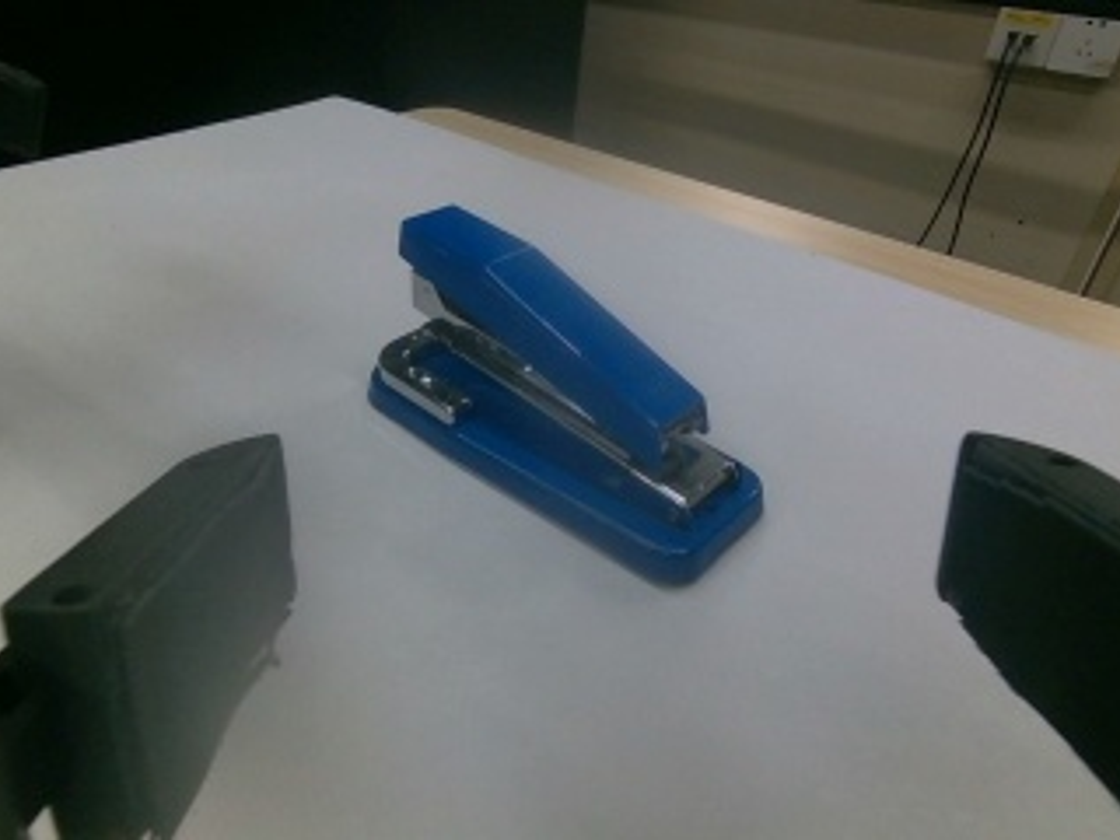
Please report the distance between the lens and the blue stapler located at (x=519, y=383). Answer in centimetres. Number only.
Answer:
23.0
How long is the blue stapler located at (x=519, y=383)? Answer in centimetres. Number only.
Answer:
13.0
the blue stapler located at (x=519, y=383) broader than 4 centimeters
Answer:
yep
